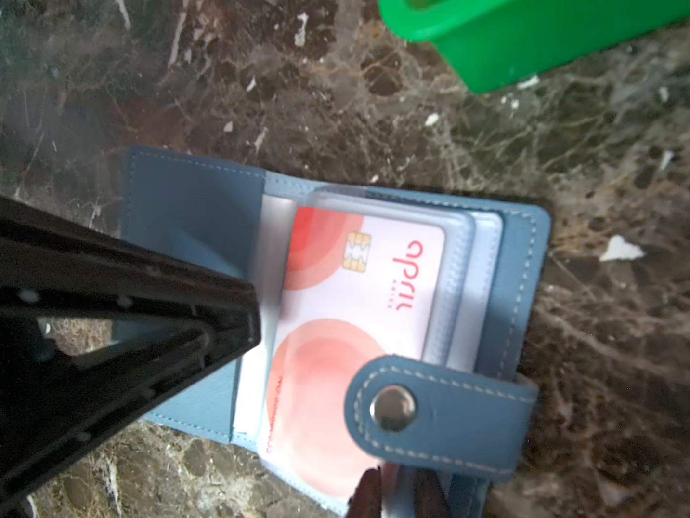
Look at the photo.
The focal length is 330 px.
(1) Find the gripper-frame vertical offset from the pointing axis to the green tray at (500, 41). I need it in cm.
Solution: You'd move 10.3 centimetres up.
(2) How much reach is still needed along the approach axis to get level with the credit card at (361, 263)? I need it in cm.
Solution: I'd say 2.8 centimetres.
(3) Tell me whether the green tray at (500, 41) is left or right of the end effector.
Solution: My answer: right.
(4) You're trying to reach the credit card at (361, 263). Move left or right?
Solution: For the credit card at (361, 263), it's left.
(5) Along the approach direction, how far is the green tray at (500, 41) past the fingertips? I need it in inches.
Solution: The green tray at (500, 41): 1.1 inches.
